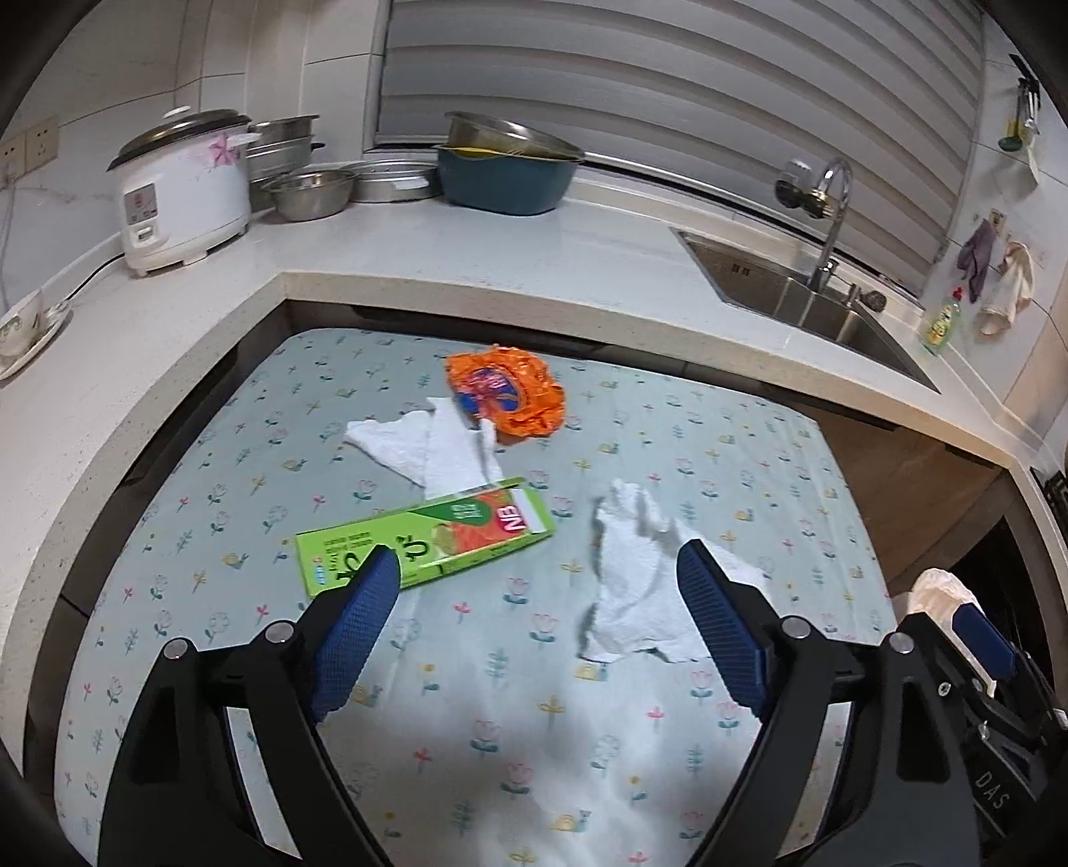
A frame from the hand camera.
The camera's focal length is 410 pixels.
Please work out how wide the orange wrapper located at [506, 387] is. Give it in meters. I'd put it at 0.098 meters.
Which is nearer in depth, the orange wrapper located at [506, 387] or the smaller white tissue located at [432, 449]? The smaller white tissue, I think.
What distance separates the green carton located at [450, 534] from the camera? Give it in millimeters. Approximately 247 millimeters.
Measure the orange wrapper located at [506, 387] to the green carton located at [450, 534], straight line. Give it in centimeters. 16.9 centimeters or so.
